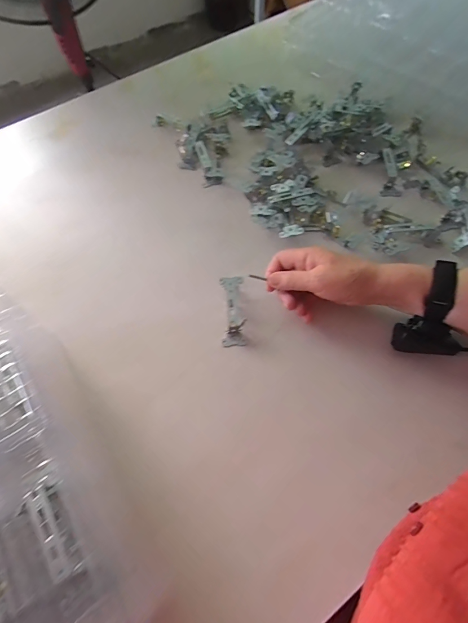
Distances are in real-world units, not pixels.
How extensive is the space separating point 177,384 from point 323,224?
31.6cm

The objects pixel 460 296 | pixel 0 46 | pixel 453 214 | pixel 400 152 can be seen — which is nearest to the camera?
pixel 460 296

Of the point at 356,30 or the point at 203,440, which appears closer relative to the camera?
the point at 203,440

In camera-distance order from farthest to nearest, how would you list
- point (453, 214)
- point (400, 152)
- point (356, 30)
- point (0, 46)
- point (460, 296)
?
point (0, 46) → point (356, 30) → point (400, 152) → point (453, 214) → point (460, 296)

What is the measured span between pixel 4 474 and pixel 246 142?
1.939 ft

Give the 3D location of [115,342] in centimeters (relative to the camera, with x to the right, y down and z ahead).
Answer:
(-16.4, 4.3, 47.6)

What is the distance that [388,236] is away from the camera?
1.679 feet

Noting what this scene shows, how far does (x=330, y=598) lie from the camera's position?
368 millimetres

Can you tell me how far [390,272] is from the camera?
1.337ft

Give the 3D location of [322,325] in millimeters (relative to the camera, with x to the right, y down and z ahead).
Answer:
(118, 18, 457)

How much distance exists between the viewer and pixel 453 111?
0.670 metres

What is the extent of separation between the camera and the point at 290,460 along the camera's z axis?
0.427 m

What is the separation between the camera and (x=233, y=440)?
43.6 centimetres

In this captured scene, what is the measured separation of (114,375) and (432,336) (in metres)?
0.398

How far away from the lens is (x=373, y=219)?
21.22 inches

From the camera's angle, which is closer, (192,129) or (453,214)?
(453,214)

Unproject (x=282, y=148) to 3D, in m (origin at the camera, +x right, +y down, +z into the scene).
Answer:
(0.088, -0.293, 0.620)

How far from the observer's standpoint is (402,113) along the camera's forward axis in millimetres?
634

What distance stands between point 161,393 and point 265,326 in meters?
0.163

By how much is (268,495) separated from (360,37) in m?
0.830

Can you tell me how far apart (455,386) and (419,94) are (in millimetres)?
498

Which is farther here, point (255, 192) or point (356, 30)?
point (356, 30)

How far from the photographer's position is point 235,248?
51.3 centimetres
